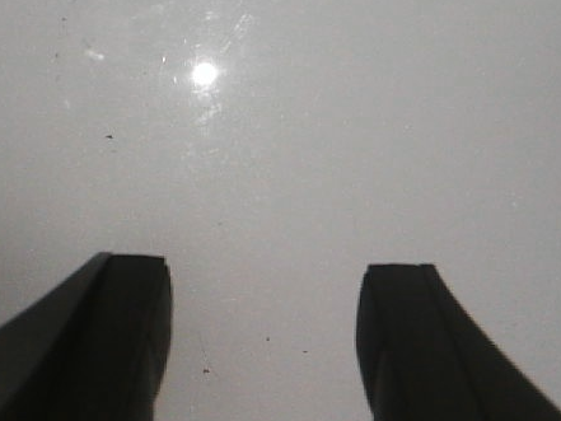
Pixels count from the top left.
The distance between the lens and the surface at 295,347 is 26.0 centimetres.
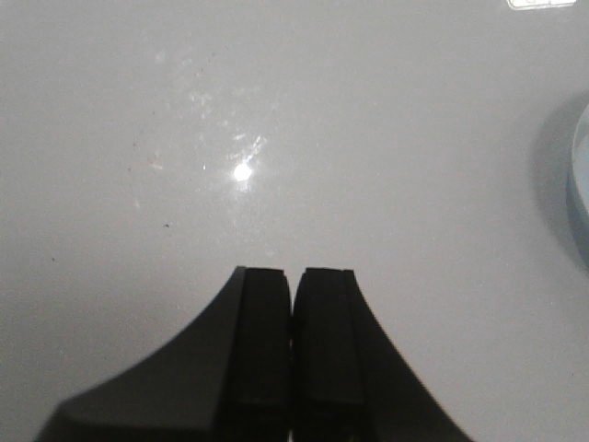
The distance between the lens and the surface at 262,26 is 38.1 centimetres.
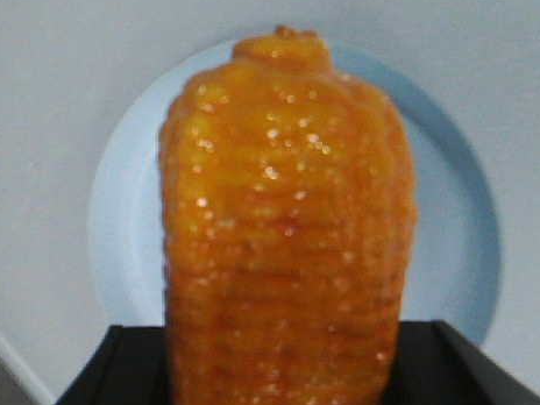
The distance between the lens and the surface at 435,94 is 24.7 centimetres.
